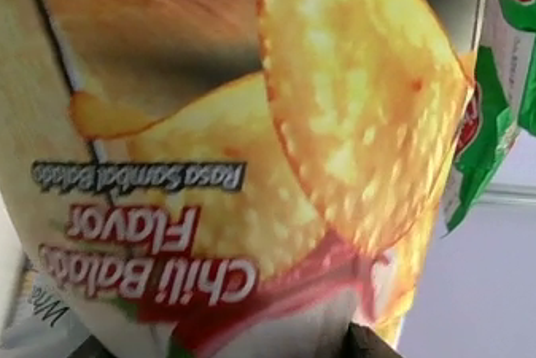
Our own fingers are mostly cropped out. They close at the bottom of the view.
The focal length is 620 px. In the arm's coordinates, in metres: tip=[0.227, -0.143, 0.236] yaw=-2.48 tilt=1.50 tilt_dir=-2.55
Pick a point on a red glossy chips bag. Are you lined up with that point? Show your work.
Red glossy chips bag: at (218, 72)
Where the gripper would land, going straight down: left of the image
Error right in the image ≈ 0.008 m
Error up in the image ≈ 0.071 m
Image right, in the arm's axes = (cos(yaw), sin(yaw)) = (cos(-2.48), sin(-2.48)) = (-0.789, -0.614)
Image up, in the arm's axes = (-sin(yaw), cos(yaw)) = (0.614, -0.789)
Move = error right × image right + error up × image up = 0.008 × (-0.789, -0.614) + 0.071 × (0.614, -0.789) = (0.037, -0.061) m
Goal = tip + move = (0.227, -0.143) + (0.037, -0.061) = (0.264, -0.204) m
Distance to move = √(0.037² + (-0.061)²) = 0.071 m
Lined up (within 0.02 m)? 0.071 ≥ 0.02, so no
